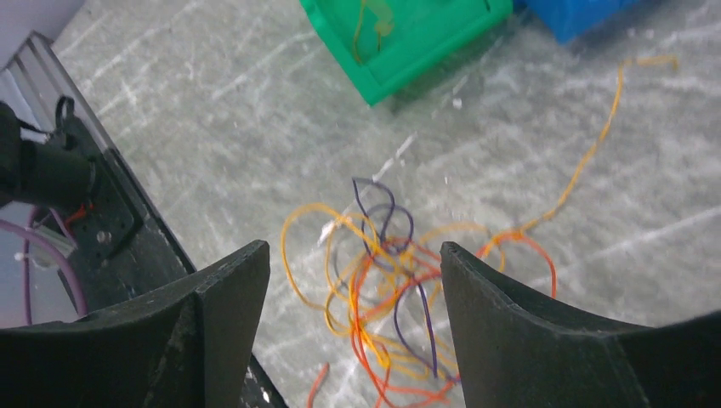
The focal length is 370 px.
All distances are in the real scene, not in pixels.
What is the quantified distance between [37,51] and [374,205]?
0.56m

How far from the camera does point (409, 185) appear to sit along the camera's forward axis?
0.28 meters

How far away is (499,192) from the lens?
0.26m

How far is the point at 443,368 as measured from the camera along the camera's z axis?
24.4 centimetres

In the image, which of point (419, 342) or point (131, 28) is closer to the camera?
point (419, 342)

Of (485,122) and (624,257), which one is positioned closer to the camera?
(624,257)

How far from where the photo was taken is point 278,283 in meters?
0.30

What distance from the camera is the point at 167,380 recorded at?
0.07m

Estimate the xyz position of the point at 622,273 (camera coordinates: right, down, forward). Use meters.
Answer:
(0.154, 0.043, 0.220)

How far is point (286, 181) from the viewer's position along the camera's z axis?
0.32 m

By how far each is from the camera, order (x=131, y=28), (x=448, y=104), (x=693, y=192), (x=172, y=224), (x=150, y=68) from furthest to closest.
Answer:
(x=131, y=28) > (x=150, y=68) > (x=172, y=224) > (x=448, y=104) > (x=693, y=192)

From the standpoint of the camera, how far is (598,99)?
0.25 meters

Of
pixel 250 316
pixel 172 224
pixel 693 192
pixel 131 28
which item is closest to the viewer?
pixel 250 316

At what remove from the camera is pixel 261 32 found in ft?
1.21

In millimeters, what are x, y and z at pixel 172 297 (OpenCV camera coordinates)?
(-46, 22, 86)

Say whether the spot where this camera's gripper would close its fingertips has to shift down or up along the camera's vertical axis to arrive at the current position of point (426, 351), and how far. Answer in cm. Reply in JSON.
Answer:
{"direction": "down", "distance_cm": 8.3}

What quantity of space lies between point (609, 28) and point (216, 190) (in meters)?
0.34

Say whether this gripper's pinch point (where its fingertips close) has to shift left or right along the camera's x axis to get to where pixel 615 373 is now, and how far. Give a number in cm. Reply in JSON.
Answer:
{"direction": "right", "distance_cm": 3.9}

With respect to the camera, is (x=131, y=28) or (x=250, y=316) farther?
(x=131, y=28)

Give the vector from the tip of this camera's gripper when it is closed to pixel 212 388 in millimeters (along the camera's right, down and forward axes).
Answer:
(-34, 30, -55)

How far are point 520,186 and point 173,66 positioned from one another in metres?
0.38

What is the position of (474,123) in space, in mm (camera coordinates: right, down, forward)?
(79, -58, 272)

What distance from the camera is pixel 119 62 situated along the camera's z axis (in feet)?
1.45

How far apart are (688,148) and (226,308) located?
0.27m

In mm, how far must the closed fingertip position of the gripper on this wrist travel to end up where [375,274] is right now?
130

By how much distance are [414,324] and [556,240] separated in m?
0.11

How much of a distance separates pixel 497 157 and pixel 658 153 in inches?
3.74
